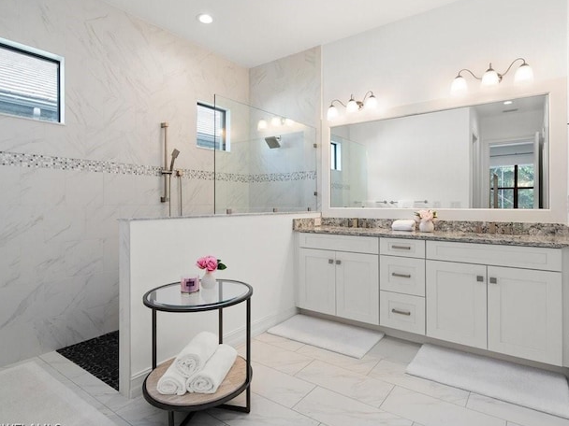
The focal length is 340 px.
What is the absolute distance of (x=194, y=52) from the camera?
11.7 feet

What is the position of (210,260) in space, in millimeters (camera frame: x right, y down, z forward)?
(-409, 261, 1848)

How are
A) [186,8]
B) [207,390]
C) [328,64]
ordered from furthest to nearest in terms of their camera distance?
[328,64] > [186,8] > [207,390]

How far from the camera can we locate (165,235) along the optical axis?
6.76 ft

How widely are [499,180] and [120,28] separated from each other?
339 cm

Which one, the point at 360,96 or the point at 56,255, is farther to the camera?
the point at 360,96

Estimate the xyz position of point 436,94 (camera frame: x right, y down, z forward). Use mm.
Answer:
(1322, -1027, 2903)

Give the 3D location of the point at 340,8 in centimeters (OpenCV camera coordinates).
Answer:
(49, -178, 293)

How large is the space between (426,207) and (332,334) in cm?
136

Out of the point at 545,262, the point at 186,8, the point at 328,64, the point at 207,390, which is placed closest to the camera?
the point at 207,390

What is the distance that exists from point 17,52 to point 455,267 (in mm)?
3431

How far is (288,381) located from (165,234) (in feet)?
3.82

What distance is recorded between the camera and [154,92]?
3208mm

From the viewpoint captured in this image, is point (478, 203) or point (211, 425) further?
point (478, 203)

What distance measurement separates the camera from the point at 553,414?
1.63m

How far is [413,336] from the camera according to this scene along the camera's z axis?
253 cm

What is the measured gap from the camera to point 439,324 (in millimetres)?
2337

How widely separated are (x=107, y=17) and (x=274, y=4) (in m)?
1.40

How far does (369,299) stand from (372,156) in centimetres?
140

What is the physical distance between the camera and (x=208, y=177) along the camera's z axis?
367cm

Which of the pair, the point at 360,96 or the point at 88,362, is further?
the point at 360,96

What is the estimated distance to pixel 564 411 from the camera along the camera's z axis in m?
1.65

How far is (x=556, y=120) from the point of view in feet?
7.77
